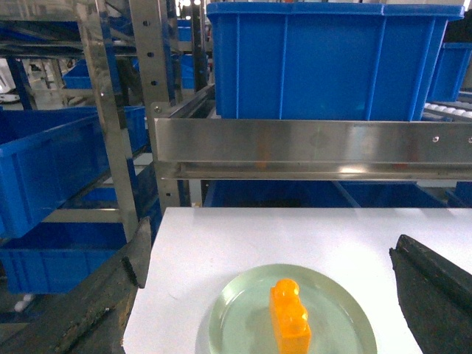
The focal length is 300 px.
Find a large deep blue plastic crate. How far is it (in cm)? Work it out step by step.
Pixel: (300, 60)
Edge pixels: (215, 60), (435, 62)
Span in pixels = √((435 - 215)² + (62 - 60)²) = 220 px
Physical span ≈ 32.3 cm
Depth = focal length × physical span / span in pixels = 300 × 32.3 / 220 = 44.0 cm
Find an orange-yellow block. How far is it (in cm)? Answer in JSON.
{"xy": [289, 315], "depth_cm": 30.1}
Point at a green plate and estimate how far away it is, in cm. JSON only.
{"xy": [240, 317], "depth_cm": 35.5}
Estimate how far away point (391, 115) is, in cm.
45.6
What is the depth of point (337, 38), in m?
0.414
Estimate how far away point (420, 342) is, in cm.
8.6
